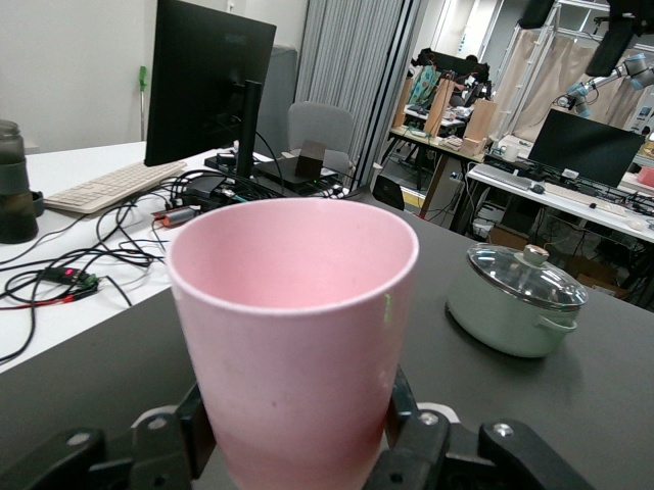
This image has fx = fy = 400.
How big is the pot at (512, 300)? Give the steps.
True span ≈ 21.7 cm
Edge pixels: (493, 347), (541, 248)
Span in the image = √((541 - 493)² + (347 - 248)²) = 110 px
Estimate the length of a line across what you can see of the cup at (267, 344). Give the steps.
True span ≈ 5.4 cm
Edge pixels: (187, 344), (402, 344)
Span in the image = 402 - 187 = 215 px
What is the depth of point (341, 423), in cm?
9.9
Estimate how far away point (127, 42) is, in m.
2.247
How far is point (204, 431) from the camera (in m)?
0.134
